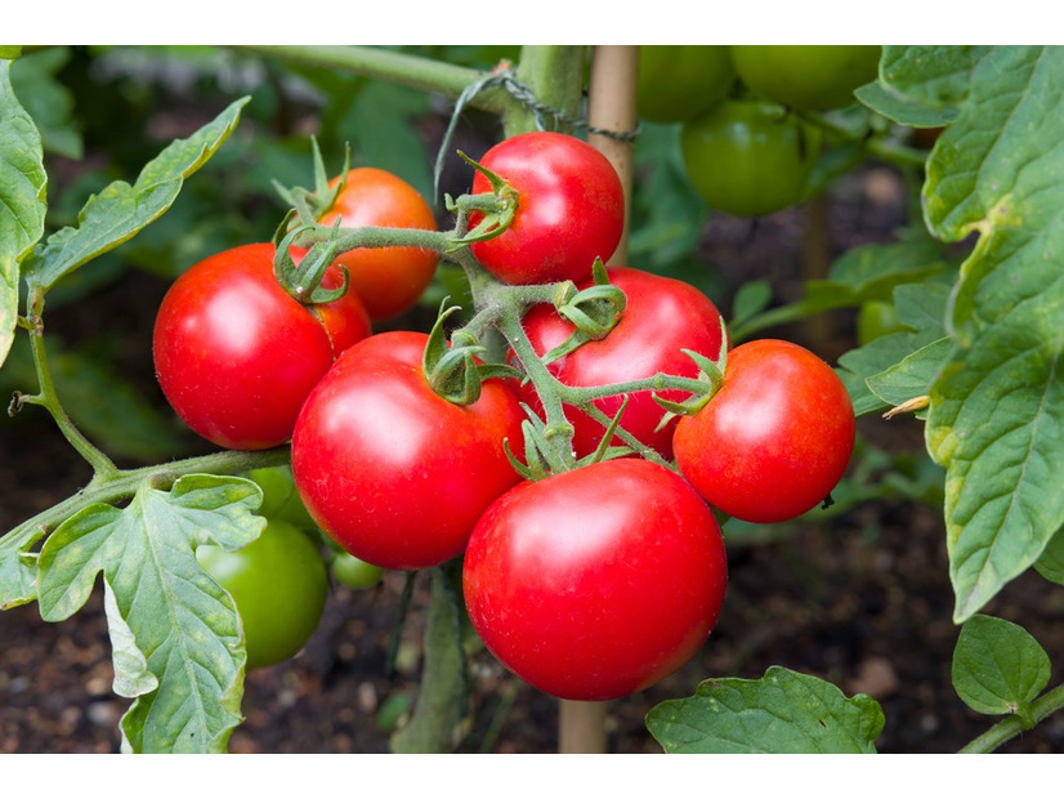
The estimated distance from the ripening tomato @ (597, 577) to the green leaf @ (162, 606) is one hundred sixteen millimetres.
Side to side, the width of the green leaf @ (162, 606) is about forty-eight millimetres.
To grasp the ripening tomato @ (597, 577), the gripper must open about sixty-four millimetres.
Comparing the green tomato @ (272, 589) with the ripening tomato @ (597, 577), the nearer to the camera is the ripening tomato.
